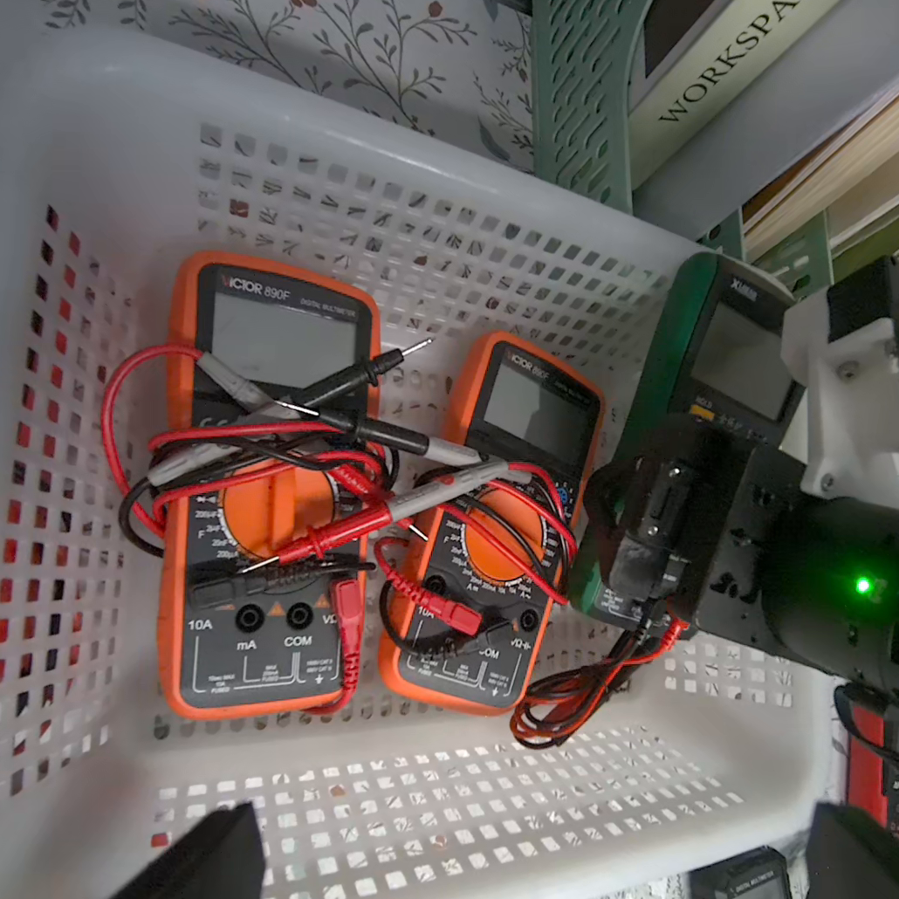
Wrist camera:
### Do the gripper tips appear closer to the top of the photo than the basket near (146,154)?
No.

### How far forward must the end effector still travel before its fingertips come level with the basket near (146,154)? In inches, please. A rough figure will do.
The basket near (146,154) is 6 inches ahead.

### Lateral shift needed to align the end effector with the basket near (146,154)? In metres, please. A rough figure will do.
Best guess: 0.12 metres left.

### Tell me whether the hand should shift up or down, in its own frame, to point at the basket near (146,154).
You'd move up.

